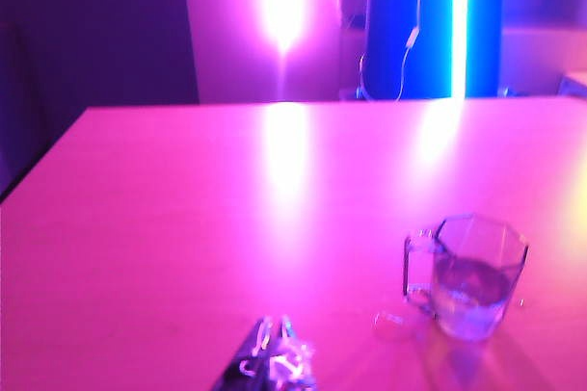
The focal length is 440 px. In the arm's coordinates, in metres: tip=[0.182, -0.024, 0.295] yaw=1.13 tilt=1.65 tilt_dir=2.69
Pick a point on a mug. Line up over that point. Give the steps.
Mug: at (478, 251)
Where the gripper would land: below the picture
Gap right in the picture ~ 0.170 m
Gap up in the picture ~ 0.296 m
Picture right, in the arm's axes = (cos(yaw), sin(yaw)) = (cos(1.13), sin(1.13)) = (0.427, 0.904)
Picture up, in the arm's axes = (-sin(yaw), cos(yaw)) = (-0.904, 0.427)
Move = gap right * picture right + gap up * picture up = 0.170 * (0.427, 0.904) + 0.296 * (-0.904, 0.427) = (-0.195, 0.280) m
Target = tip + move = (0.182, -0.024) + (-0.195, 0.280) = (-0.013, 0.256) m
Distance to move = sqrt((-0.195)**2 + 0.280**2) = 0.341 m
Lined up already (within 0.02 m)? 0.341 >= 0.02, so no
